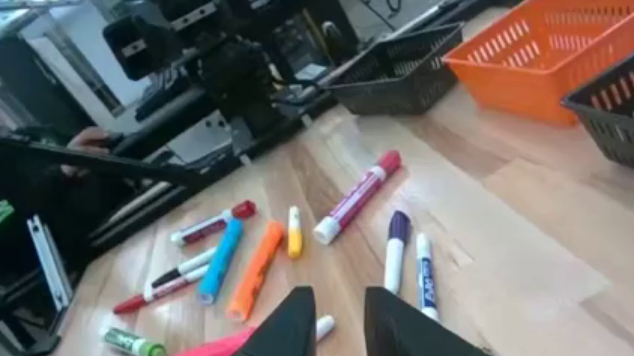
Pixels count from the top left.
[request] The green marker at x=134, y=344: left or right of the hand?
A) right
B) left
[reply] B
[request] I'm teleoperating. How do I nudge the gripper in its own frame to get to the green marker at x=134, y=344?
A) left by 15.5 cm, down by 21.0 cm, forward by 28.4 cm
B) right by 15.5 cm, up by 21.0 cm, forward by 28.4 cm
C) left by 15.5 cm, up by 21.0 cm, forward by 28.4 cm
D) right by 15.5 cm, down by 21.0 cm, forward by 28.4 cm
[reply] A
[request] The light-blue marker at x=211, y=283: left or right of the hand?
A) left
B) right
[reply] A
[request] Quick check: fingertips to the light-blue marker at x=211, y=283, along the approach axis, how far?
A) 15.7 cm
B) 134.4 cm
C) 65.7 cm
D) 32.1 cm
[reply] D
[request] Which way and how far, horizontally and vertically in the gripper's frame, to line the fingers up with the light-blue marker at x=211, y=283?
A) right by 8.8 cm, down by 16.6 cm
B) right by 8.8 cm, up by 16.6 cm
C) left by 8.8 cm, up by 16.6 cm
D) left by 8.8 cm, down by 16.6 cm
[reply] D
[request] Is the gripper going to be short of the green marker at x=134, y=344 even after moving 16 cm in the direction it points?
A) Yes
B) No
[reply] A
